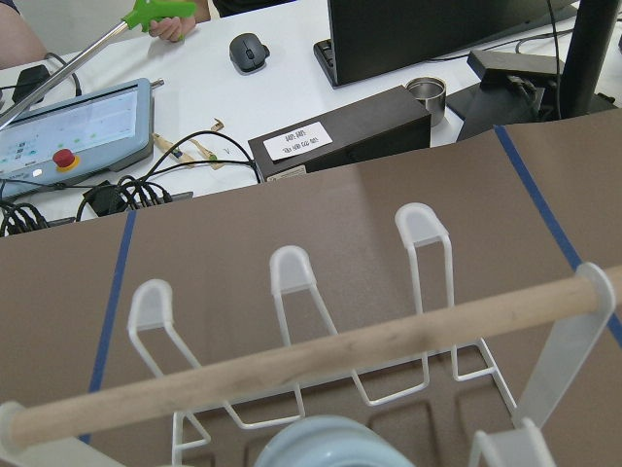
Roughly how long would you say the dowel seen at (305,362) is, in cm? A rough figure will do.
Around 21 centimeters, longest side.

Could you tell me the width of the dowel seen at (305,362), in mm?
I'd put it at 13 millimeters.

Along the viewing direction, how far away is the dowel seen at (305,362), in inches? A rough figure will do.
Depth: 6 inches.

